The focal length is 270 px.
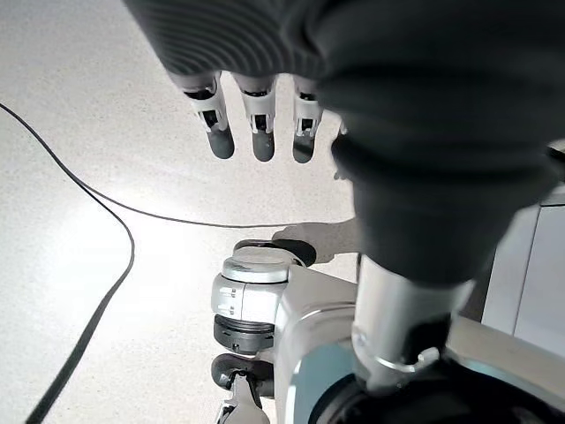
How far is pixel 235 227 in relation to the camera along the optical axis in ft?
2.049

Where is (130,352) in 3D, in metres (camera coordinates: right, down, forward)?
(-0.336, 0.268, 0.615)

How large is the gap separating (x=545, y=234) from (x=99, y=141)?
943 millimetres

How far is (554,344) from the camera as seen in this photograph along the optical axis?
1.580ft

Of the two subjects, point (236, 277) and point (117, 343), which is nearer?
point (236, 277)

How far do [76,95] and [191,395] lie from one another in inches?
27.72

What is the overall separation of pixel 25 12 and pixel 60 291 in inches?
23.17

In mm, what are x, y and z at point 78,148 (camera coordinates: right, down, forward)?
(-428, -180, 582)

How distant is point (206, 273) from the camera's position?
625mm

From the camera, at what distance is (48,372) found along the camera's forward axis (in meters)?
0.600

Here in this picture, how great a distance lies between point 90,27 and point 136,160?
0.286 m

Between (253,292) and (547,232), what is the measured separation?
62.5cm

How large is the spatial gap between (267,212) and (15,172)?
0.538 m

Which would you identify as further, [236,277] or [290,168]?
[290,168]

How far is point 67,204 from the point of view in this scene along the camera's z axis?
1.919 ft

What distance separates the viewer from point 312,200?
2.114ft

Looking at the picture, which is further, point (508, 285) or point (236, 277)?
point (508, 285)

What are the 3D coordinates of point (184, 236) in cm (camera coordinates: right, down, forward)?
(-21.6, 0.6, 61.4)

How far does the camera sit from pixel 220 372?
0.603m

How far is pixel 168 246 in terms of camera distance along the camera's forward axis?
61.2 centimetres

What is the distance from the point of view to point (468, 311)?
690 mm
